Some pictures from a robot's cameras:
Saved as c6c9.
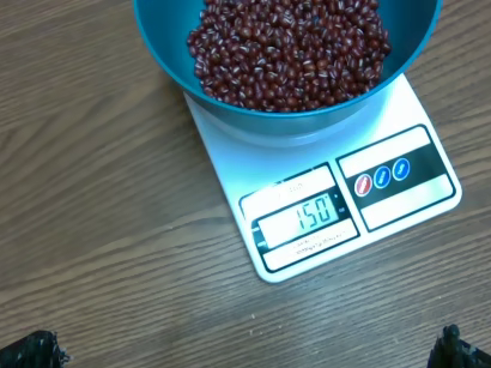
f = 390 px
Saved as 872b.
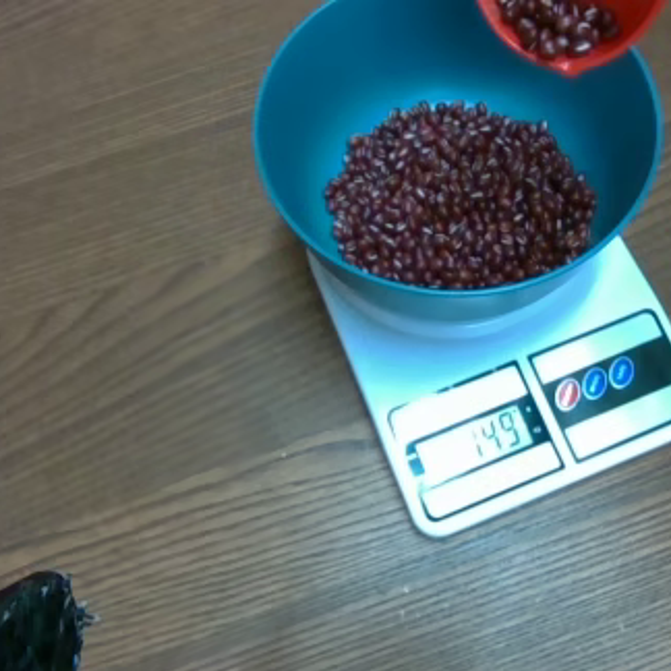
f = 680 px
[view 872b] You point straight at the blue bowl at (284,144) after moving 2.1 inches left and 1.3 inches up.
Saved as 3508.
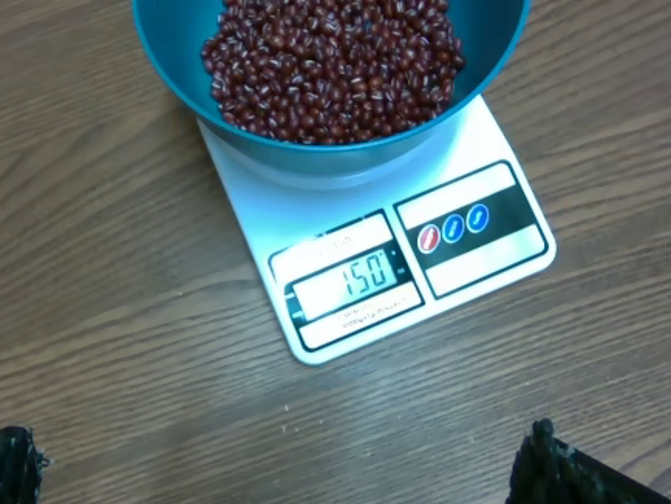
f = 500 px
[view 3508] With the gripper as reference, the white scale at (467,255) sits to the right.
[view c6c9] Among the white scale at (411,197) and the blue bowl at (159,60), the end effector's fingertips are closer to the blue bowl.
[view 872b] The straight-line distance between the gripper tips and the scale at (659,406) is 10.1 inches.
